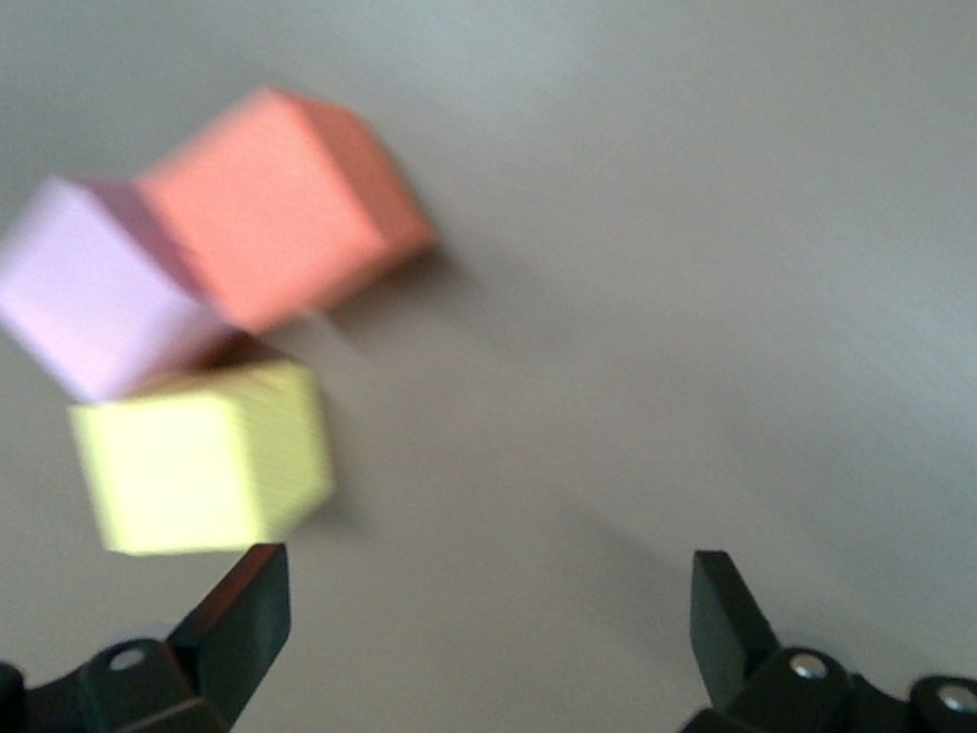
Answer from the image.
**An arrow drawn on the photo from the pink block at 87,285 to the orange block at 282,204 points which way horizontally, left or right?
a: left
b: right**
b: right

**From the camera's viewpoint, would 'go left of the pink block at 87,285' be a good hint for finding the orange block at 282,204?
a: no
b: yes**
a: no

